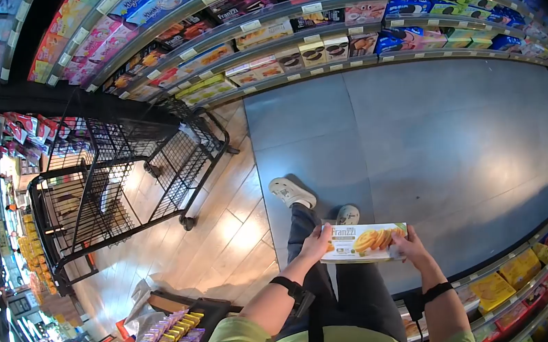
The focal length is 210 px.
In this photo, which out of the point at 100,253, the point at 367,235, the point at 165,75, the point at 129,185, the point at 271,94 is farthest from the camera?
the point at 100,253

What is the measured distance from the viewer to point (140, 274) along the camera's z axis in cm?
178.6

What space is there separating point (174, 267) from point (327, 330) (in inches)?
65.67

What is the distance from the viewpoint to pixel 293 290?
37.9 centimetres

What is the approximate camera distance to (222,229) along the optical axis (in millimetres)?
1403

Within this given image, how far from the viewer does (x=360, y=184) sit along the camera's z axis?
1.131m

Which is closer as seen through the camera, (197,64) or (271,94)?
(197,64)

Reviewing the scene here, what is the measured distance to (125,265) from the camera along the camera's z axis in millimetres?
1899

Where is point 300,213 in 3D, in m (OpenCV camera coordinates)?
(0.127, 0.206, 1.009)

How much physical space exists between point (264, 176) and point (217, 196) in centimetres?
36.7

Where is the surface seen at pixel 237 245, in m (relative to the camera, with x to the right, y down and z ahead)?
(-0.248, 0.512, 1.382)

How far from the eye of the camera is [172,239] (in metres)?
1.536

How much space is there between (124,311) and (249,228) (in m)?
2.729

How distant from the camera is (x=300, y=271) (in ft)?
1.417

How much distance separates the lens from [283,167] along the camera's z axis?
1241mm

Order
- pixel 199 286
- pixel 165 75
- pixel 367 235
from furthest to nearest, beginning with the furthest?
pixel 199 286
pixel 165 75
pixel 367 235

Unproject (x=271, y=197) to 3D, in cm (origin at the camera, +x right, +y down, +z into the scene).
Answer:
(-1.6, 15.8, 125.1)

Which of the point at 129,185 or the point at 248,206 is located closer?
the point at 248,206

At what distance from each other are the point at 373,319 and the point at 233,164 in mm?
1145

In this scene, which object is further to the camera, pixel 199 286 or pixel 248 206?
pixel 199 286

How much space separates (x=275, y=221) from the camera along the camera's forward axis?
1260mm

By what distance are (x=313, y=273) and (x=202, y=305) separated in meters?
1.214

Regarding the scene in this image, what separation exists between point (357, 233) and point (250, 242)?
97.7cm
